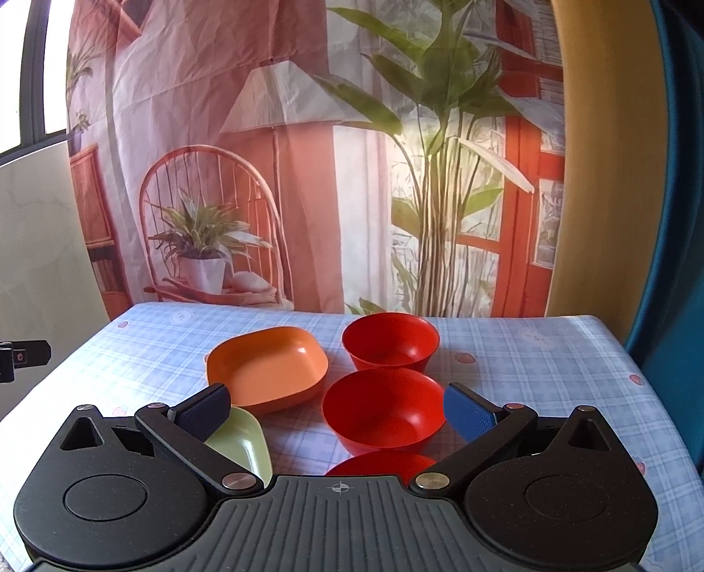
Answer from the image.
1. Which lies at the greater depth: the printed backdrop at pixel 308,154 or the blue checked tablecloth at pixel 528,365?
the printed backdrop
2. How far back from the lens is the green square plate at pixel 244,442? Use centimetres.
roughly 30.5cm
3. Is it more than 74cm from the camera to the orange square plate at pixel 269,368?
no
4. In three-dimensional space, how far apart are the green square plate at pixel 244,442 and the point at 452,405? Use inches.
roughly 9.9in
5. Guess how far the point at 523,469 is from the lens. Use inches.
roughly 2.1in
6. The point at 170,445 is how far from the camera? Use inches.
roughly 2.6in
